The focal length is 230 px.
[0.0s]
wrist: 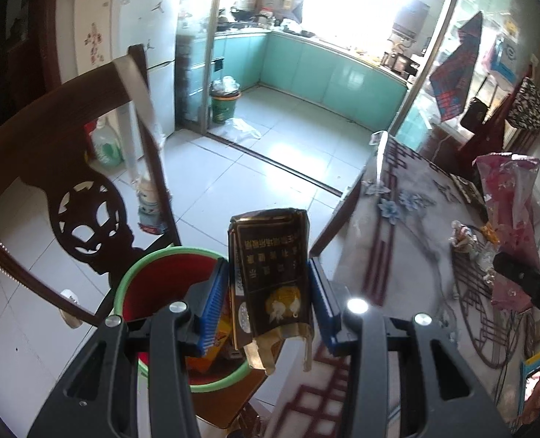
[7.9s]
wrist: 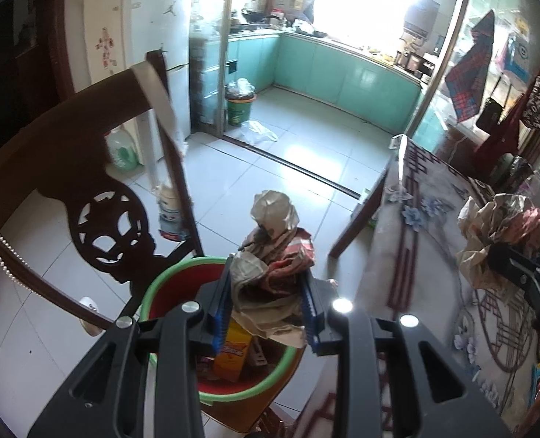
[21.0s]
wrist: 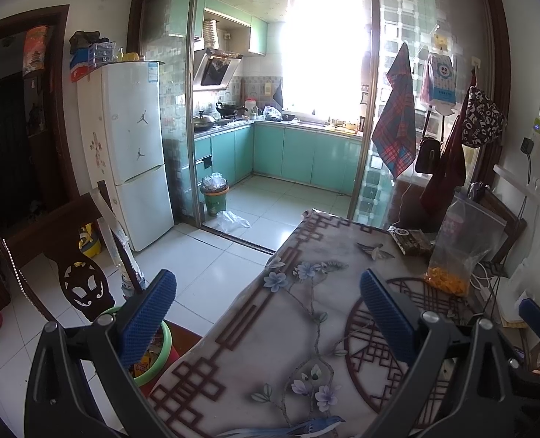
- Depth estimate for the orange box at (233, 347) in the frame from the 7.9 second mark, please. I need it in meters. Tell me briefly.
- Looks like 0.35m.
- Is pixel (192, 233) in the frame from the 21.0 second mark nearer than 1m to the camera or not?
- no
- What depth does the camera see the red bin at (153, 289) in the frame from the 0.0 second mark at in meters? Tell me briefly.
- It's about 0.37m away.
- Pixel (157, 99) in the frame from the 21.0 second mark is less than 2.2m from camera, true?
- yes
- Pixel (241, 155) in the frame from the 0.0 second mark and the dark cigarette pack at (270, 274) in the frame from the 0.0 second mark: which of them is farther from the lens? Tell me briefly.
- Pixel (241, 155) in the frame from the 0.0 second mark, I'd say.
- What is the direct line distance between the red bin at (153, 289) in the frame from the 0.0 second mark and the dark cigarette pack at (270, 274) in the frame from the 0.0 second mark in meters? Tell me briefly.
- My estimate is 0.36m.
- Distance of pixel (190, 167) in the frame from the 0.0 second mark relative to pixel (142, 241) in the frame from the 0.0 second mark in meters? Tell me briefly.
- approx 0.60m
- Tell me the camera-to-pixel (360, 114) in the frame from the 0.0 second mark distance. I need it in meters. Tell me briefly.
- Roughly 2.30m from the viewpoint.
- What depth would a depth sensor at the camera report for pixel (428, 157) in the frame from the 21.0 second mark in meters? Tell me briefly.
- That's 0.88m.
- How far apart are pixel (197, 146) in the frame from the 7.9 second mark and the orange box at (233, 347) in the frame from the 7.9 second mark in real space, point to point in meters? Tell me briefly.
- Straight line: 1.52m.
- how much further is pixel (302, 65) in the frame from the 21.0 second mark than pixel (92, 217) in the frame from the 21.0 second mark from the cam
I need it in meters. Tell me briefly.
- Something like 2.08m.
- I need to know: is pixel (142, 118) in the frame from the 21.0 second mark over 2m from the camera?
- no
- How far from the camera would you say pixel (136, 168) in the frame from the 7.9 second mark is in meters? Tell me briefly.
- Looks like 1.36m.
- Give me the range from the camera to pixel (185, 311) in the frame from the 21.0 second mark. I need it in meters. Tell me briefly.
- Its depth is about 1.23m.
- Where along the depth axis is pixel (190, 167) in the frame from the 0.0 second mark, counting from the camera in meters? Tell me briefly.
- 1.40m.
